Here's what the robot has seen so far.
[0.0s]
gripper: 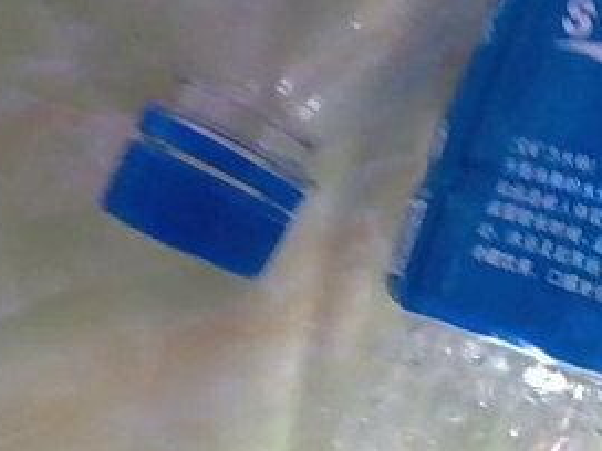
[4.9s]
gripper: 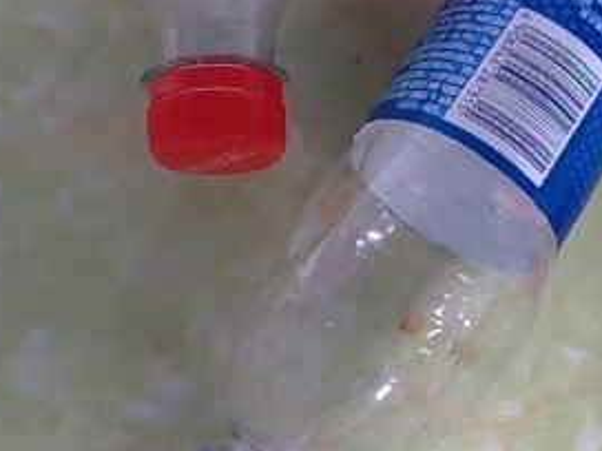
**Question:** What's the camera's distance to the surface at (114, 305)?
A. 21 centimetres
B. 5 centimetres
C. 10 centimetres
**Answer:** A

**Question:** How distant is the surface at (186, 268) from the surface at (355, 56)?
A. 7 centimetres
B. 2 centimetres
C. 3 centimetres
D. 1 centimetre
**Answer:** A

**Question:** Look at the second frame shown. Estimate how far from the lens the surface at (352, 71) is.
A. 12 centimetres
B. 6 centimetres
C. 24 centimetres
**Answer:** C

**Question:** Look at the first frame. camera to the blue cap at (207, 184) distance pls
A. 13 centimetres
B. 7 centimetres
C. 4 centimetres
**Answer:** A

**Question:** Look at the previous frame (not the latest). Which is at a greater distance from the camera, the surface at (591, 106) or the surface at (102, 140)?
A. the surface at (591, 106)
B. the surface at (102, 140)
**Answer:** B

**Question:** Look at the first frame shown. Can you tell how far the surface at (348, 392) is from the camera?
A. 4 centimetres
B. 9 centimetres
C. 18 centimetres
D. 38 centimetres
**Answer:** C

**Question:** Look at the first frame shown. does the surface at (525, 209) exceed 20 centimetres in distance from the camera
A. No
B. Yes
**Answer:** A

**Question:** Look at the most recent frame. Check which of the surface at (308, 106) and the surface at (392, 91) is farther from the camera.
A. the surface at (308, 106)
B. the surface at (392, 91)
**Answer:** A

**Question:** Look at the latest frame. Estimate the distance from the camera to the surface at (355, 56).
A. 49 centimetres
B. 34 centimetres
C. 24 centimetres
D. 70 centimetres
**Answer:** C

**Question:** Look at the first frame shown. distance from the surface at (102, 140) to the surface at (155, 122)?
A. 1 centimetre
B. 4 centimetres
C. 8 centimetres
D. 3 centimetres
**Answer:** B

